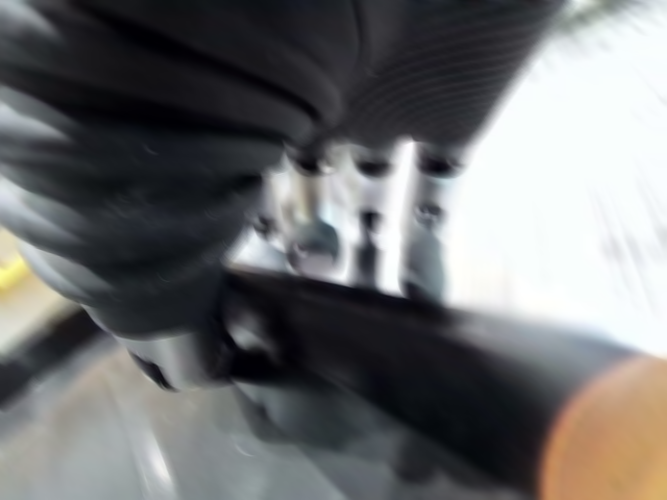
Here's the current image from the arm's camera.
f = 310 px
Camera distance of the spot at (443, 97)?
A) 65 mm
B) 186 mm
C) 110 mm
A) 65 mm
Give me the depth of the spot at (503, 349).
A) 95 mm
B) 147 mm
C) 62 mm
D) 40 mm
C) 62 mm
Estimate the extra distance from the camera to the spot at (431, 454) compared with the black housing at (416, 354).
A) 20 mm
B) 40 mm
A) 20 mm
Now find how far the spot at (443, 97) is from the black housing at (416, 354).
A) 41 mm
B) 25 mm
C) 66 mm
C) 66 mm
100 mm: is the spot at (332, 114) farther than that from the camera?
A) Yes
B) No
B) No
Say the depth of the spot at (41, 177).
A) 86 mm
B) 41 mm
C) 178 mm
B) 41 mm
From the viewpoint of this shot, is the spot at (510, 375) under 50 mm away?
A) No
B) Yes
A) No
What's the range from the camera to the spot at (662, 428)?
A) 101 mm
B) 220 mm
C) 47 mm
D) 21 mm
C) 47 mm
